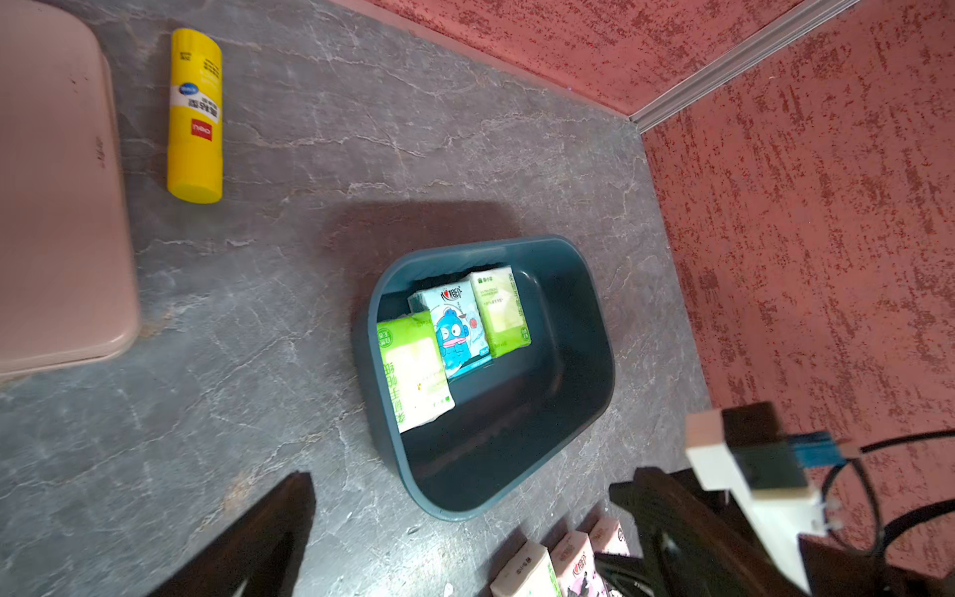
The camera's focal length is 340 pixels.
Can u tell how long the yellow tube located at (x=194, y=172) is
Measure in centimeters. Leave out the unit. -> 10.0
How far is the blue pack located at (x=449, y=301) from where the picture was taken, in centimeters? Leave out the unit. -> 27.3
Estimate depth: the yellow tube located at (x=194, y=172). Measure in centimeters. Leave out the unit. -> 19.1
